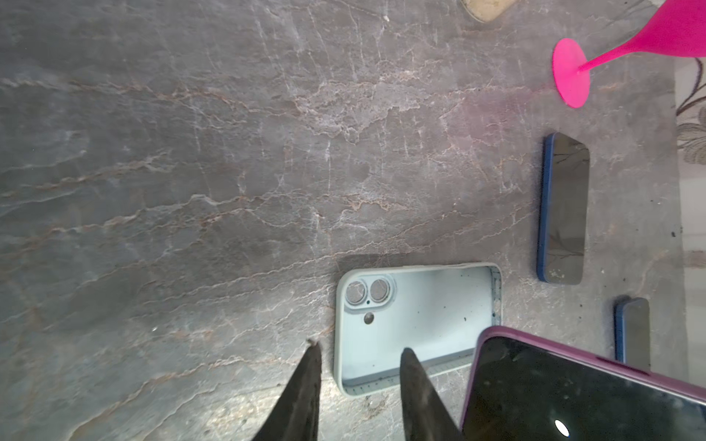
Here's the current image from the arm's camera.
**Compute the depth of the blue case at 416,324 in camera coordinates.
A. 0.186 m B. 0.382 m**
A

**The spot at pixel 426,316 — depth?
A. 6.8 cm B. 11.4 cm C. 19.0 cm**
C

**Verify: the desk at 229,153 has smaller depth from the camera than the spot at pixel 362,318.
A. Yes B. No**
A

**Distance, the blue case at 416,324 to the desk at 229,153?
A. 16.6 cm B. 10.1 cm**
A

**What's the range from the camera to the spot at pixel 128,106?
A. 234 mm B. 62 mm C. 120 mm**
C

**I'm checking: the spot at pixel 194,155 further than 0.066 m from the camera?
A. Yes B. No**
A

